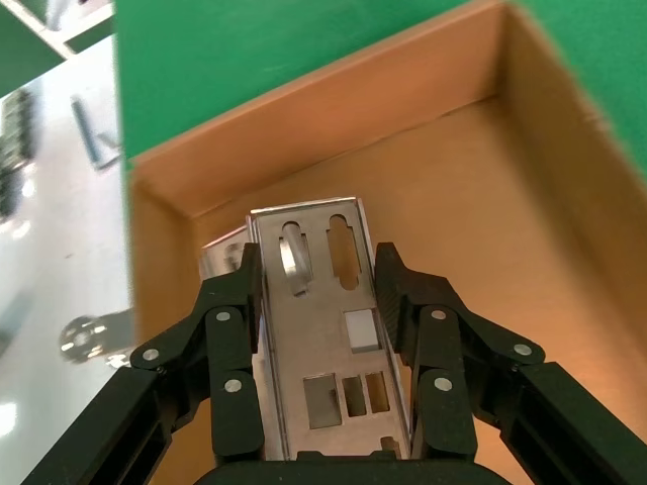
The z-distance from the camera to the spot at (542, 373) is 10 cm.
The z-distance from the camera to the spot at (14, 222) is 45 cm.
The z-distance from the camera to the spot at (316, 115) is 22 cm.
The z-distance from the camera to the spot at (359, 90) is 21 cm.
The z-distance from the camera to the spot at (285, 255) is 17 cm.
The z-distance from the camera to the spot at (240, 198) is 25 cm.
